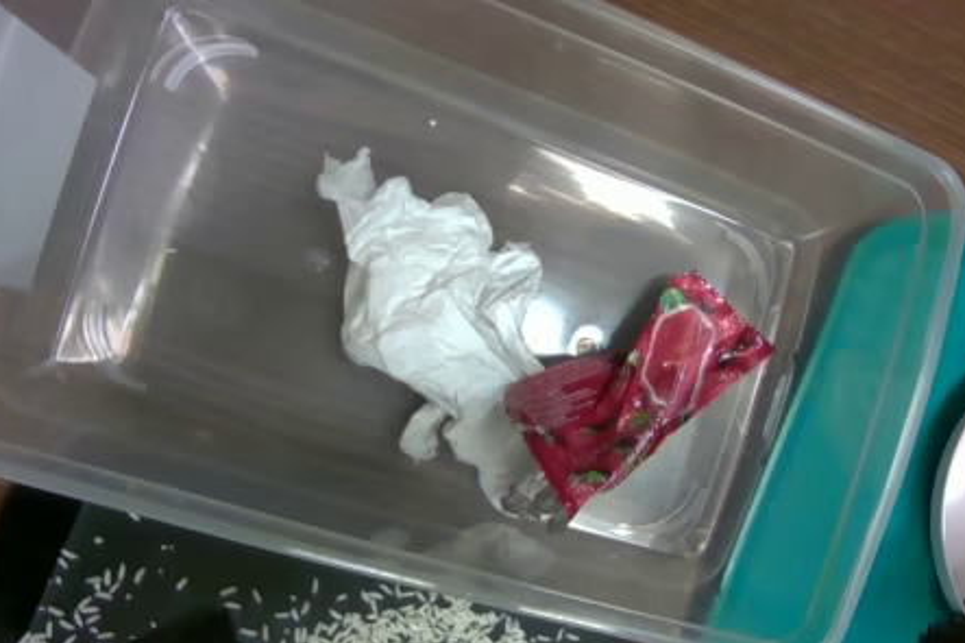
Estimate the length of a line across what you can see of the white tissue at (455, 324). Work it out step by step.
True size ≈ 7.1 cm
Edges: (343, 343), (523, 314)
Size in the image = √((523 − 343)² + (343 − 314)²) = 182 px
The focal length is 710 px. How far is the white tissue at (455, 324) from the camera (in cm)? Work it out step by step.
Distance = focal length × true size ÷ size in the image = 710 × 7.1 ÷ 182 = 27.7 cm
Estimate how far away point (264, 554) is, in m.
0.303
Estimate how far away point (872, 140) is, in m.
0.239
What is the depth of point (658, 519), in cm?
33.6
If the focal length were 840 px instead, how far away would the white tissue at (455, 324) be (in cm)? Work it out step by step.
Distance = focal length × true size ÷ size in the image = 840 × 7.1 ÷ 182 = 32.8 cm
